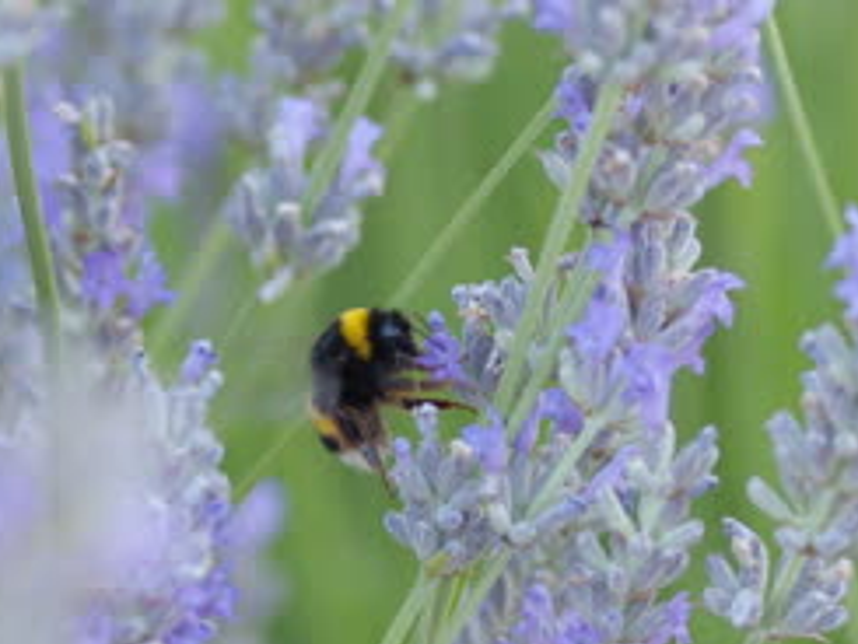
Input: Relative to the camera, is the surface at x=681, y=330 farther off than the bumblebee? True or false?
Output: false
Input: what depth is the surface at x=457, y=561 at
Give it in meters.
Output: 0.288 meters
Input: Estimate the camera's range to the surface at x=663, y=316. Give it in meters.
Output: 0.294 meters
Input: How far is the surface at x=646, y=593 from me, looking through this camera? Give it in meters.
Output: 0.291 meters
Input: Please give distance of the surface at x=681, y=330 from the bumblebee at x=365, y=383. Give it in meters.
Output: 0.094 meters
